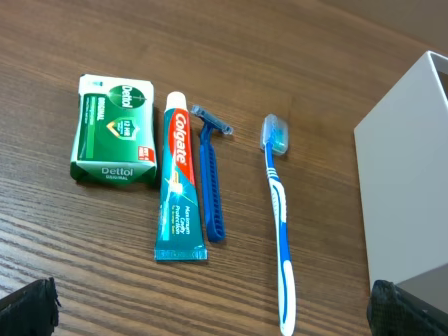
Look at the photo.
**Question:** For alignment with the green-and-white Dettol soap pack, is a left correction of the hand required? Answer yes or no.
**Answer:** yes

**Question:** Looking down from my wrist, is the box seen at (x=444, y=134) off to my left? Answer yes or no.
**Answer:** no

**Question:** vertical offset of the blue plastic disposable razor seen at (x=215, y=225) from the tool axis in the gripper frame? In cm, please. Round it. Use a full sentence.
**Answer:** The gripper's vertical error to the blue plastic disposable razor seen at (x=215, y=225), expressed in its own frame, is 6 cm down.

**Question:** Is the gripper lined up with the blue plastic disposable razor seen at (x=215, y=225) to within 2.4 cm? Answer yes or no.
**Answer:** no

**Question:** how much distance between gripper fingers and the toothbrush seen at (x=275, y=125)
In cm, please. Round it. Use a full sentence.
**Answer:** Measured at the fingertips, my distance to the toothbrush seen at (x=275, y=125) is 23 cm.

